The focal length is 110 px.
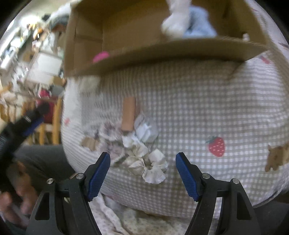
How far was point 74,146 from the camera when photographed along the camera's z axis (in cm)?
21.9

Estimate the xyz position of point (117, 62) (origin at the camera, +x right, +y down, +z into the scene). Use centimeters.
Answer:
(-3.5, -8.5, 13.0)

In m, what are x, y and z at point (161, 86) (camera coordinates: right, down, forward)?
(0.023, -0.053, 0.142)

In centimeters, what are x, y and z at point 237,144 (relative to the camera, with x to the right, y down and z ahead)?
(10.8, 2.2, 9.3)

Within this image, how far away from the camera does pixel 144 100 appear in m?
0.154

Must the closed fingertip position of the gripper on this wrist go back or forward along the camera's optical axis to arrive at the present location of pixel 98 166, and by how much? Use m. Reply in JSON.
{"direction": "back", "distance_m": 0.043}

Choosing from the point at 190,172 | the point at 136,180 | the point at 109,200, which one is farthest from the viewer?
the point at 109,200

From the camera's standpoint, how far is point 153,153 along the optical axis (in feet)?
0.413

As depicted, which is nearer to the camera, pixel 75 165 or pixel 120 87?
pixel 120 87

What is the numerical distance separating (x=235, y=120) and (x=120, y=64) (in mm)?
172

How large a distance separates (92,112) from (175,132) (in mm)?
165

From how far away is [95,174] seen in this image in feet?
0.251

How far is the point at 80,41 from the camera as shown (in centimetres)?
15.0

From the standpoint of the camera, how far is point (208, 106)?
0.374ft

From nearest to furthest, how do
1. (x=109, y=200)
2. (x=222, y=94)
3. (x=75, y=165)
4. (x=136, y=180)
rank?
(x=222, y=94) → (x=136, y=180) → (x=75, y=165) → (x=109, y=200)

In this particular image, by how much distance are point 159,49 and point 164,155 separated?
0.123 m

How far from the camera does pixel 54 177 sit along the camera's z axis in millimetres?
225

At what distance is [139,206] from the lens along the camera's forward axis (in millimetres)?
145

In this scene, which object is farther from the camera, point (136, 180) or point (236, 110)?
point (136, 180)

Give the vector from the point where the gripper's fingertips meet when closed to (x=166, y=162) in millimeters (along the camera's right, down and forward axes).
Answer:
(28, 10, 2)

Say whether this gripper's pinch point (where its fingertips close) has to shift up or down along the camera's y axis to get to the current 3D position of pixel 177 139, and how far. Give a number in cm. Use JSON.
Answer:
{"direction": "up", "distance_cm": 1.9}

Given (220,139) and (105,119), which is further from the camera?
(105,119)

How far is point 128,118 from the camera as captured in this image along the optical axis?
160 millimetres

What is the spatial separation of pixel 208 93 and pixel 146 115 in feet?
0.280

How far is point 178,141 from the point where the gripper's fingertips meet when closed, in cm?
4.5

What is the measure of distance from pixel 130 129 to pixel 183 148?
78 mm

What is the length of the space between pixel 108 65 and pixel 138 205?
0.220m
